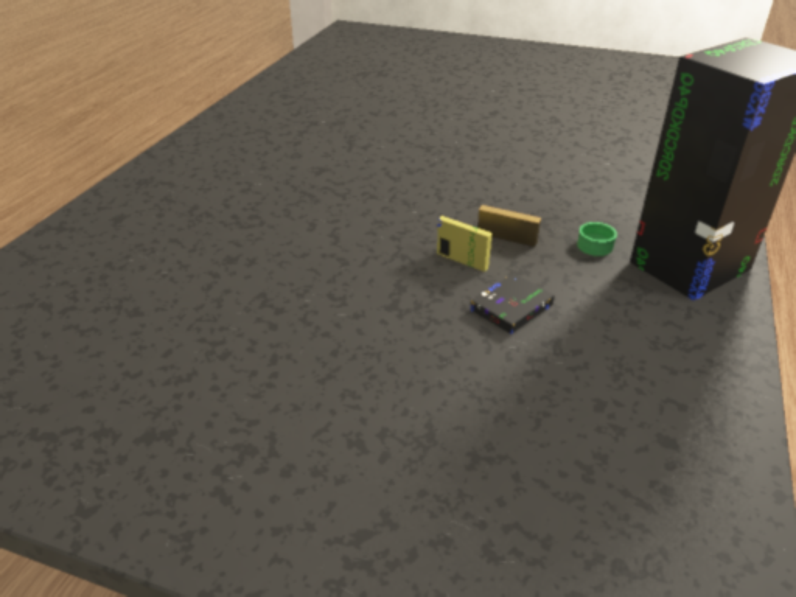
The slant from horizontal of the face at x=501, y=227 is 90°.
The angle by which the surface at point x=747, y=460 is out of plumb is 90°.
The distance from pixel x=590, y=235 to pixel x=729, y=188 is 0.18 m.
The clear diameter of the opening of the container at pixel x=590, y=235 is 0.03 m.
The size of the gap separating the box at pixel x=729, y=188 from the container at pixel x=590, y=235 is 0.02 m.
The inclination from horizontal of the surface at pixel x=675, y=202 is 90°.
